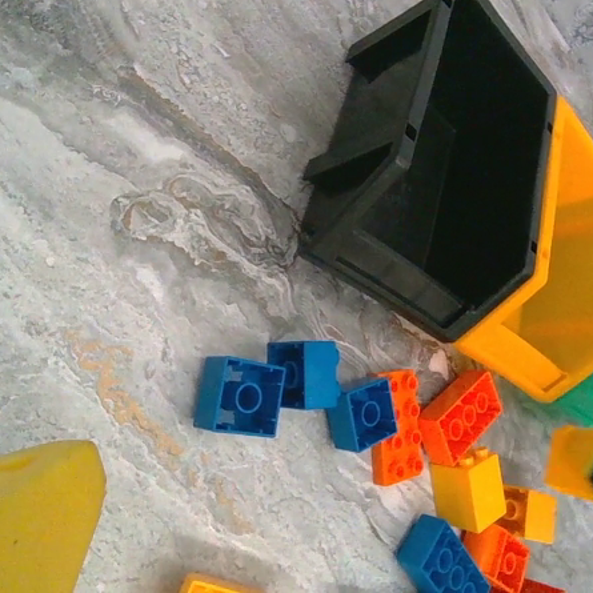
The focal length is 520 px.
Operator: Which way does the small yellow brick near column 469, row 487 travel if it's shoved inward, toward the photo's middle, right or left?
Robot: Left
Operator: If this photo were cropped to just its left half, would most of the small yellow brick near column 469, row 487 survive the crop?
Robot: No
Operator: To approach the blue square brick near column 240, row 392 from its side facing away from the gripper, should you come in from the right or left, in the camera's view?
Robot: Left
